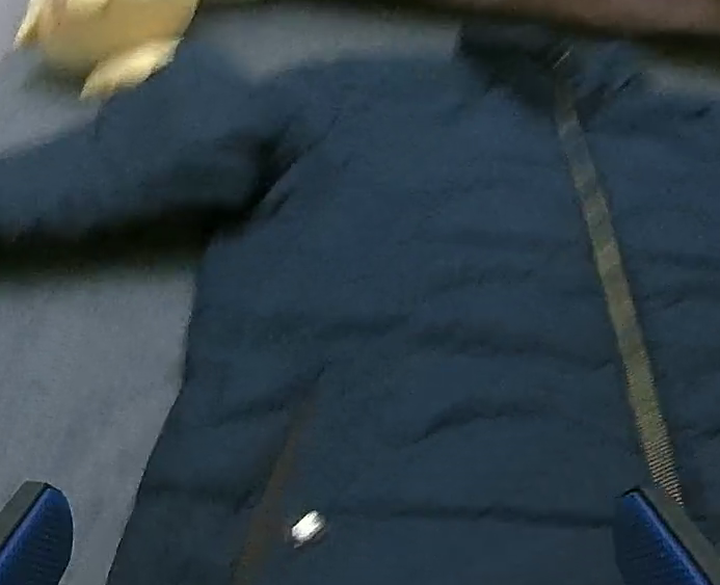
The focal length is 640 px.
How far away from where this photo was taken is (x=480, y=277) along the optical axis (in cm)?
34.4

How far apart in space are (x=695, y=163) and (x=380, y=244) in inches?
10.48

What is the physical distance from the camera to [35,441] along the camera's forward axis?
0.884ft

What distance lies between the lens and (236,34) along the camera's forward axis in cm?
62.5

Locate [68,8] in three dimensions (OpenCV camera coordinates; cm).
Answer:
(-26.1, -25.7, 49.3)

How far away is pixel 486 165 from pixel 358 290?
0.15 metres

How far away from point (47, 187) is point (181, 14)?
0.871ft

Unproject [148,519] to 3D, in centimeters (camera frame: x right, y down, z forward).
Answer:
(-8.7, 9.4, 24.2)

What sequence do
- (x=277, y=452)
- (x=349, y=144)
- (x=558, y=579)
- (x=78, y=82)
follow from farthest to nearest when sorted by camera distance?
(x=78, y=82) > (x=349, y=144) > (x=277, y=452) > (x=558, y=579)

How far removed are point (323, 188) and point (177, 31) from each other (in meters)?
0.28

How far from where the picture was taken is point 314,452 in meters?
0.26

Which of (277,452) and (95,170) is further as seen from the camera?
(95,170)

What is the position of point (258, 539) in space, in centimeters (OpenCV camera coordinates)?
(-3.9, 9.6, 23.4)

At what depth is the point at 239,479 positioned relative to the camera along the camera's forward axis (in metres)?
0.26

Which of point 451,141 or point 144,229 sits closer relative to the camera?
point 144,229

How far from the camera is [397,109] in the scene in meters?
0.47

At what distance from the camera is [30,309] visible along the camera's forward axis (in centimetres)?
33.3

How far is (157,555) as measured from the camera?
230 millimetres

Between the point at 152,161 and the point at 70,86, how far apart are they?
26.6 cm

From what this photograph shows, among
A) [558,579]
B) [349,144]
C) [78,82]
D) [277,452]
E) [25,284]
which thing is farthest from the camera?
[78,82]

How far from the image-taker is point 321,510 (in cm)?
24.2

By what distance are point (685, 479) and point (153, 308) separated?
27.9 centimetres
